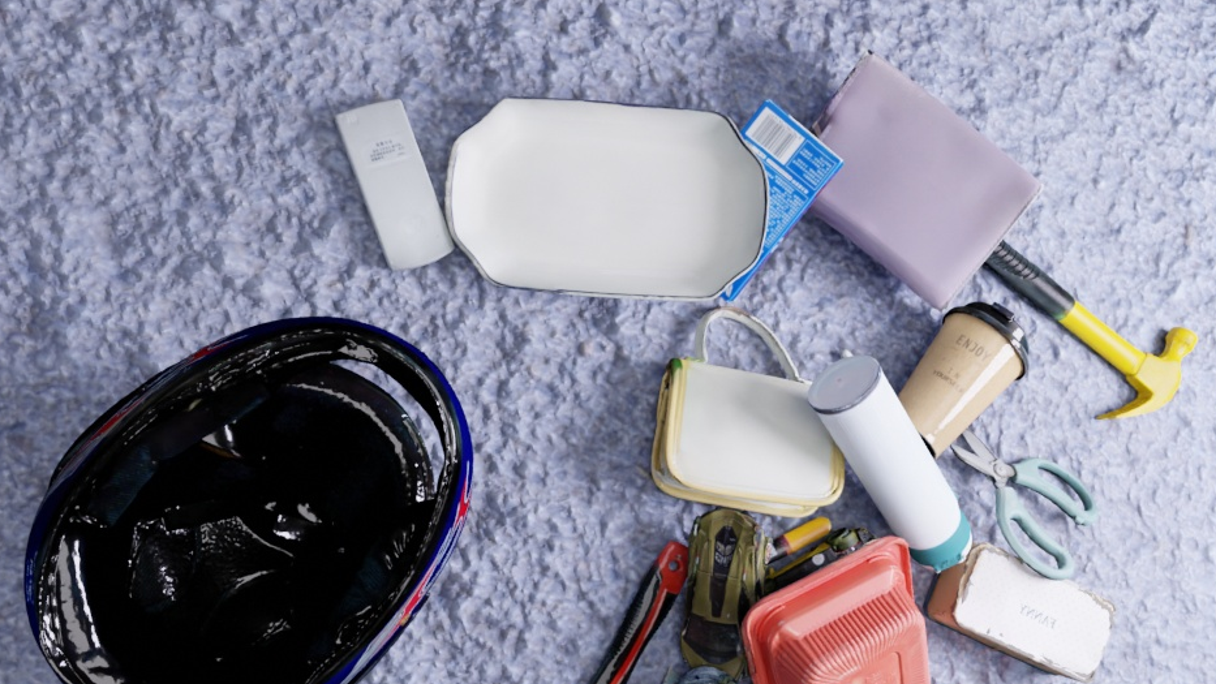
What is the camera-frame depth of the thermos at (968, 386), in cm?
109.4
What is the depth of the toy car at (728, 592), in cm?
102.3
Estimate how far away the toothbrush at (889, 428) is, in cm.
112.0
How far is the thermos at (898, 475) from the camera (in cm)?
105.2
